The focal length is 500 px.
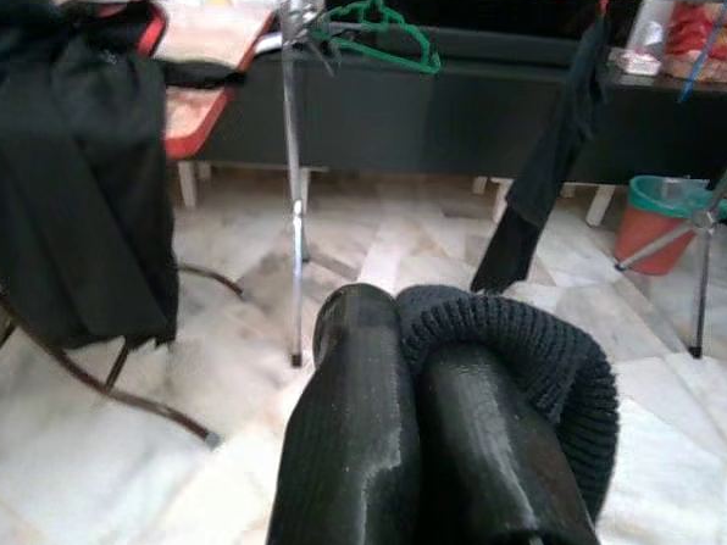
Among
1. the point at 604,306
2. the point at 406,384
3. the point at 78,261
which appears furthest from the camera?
the point at 604,306

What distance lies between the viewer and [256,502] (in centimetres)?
89.6

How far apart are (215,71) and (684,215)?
4.718 ft

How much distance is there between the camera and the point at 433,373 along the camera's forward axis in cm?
6.9

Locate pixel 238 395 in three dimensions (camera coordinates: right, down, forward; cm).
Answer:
(-27.7, 27.3, 109.3)

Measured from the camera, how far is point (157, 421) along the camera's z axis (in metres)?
1.019

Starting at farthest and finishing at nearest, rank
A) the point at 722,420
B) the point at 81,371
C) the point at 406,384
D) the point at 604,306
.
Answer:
1. the point at 604,306
2. the point at 722,420
3. the point at 81,371
4. the point at 406,384

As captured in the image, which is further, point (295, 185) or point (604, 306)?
point (604, 306)

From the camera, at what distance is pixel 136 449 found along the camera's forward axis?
96.3 centimetres

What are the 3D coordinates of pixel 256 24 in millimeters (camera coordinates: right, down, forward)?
(-186, -432, 862)

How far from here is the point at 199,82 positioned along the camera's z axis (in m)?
0.531

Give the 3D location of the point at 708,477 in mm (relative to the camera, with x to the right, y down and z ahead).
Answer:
(709, 422, 1004)

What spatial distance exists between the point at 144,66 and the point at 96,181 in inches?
5.73

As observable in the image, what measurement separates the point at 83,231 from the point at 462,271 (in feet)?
4.171

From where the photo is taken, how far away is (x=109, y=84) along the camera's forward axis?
1.468 ft

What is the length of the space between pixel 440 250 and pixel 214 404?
0.913m

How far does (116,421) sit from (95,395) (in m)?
0.094

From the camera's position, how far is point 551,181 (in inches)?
41.61

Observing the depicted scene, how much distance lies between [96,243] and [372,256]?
3.932 ft

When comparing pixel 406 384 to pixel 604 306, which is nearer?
pixel 406 384

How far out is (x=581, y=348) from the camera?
70 mm

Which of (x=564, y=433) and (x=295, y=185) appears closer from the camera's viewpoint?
(x=564, y=433)

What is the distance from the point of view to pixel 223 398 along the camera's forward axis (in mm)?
1084
